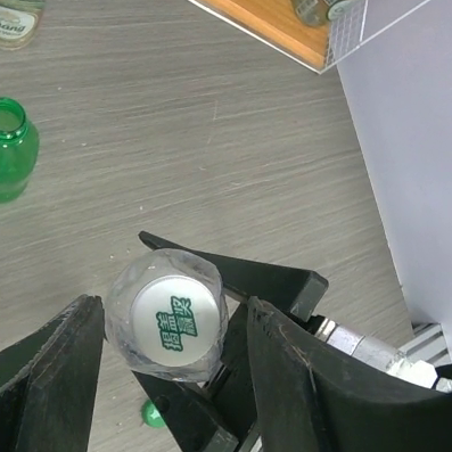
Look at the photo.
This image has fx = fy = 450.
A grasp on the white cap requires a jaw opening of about 2.8 cm.
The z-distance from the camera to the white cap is 14.4 cm.
